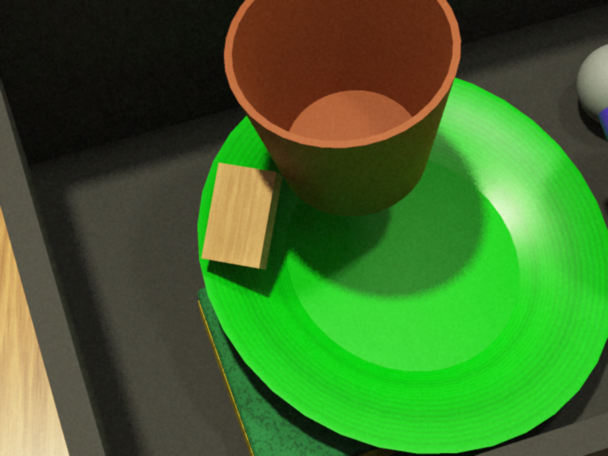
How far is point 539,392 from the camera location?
24.88 inches

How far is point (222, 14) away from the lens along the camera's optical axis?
643mm

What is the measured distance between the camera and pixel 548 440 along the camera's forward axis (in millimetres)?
475

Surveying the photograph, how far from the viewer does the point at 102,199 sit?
0.695m

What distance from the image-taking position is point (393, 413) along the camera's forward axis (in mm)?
616

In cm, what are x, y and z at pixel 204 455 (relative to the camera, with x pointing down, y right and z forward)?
(9.8, -4.3, 64.3)

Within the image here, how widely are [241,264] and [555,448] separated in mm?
182

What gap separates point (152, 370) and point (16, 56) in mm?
150

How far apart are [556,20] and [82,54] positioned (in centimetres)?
24.7

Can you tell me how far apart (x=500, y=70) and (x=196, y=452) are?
0.792ft

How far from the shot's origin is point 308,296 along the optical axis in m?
0.642

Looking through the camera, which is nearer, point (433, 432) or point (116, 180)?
point (433, 432)

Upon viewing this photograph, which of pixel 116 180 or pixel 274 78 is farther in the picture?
pixel 116 180

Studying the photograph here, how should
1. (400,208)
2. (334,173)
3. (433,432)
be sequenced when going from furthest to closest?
(400,208), (433,432), (334,173)

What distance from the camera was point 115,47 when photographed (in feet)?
2.096

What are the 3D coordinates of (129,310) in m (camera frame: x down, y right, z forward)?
(0.037, -0.079, 0.672)

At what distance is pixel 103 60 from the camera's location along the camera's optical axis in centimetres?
64.4
